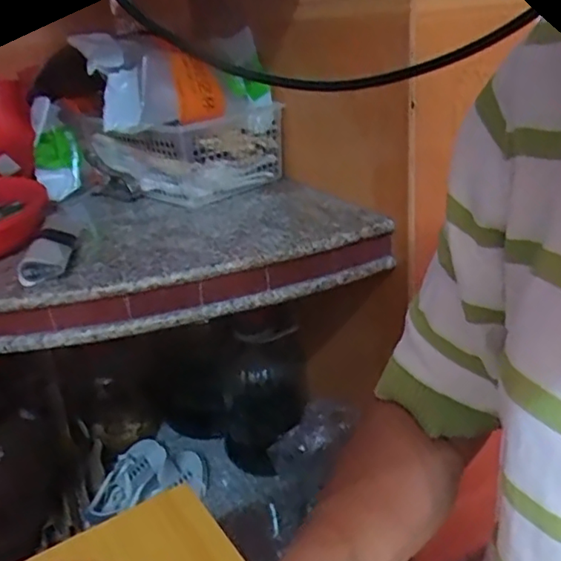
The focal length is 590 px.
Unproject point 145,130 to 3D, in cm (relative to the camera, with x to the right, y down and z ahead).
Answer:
(-17.6, -19.5, 76.4)

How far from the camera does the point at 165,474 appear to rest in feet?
3.215

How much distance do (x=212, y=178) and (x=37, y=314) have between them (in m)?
0.314

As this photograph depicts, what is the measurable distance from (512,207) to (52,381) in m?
0.899

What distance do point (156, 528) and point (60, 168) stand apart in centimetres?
61.7

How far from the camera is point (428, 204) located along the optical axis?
66.0cm

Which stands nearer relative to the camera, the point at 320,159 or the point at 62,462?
the point at 320,159

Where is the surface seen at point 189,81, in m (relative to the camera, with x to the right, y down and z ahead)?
(-0.124, -0.271, 0.801)

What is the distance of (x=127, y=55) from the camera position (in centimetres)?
79.7

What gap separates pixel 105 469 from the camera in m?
1.062

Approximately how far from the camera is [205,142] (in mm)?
795

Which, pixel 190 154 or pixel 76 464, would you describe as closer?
pixel 190 154

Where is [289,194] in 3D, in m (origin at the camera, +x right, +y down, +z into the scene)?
(0.013, -0.122, 0.827)

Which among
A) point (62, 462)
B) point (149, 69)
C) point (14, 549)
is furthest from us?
point (62, 462)

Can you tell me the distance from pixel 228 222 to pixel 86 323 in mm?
220

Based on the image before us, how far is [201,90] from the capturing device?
81.2 cm

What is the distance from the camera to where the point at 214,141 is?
80.7 cm

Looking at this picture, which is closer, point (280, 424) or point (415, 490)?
point (415, 490)

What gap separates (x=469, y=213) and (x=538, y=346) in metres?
0.083

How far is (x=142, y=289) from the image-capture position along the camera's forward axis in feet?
1.963

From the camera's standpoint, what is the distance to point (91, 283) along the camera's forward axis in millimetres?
598

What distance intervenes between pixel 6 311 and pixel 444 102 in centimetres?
50.6

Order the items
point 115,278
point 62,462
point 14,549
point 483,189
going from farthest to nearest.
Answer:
point 62,462 → point 14,549 → point 115,278 → point 483,189
